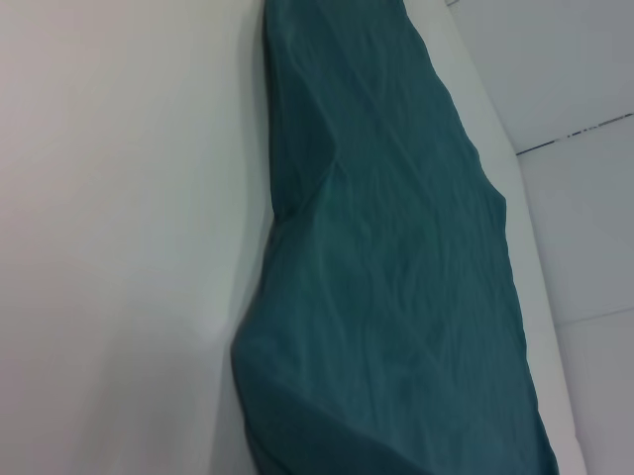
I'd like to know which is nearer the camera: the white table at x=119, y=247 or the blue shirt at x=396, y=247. white table
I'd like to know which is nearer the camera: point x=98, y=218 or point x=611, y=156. point x=98, y=218
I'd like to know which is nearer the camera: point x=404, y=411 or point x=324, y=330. point x=324, y=330
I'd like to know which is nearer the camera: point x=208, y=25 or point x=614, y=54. point x=208, y=25
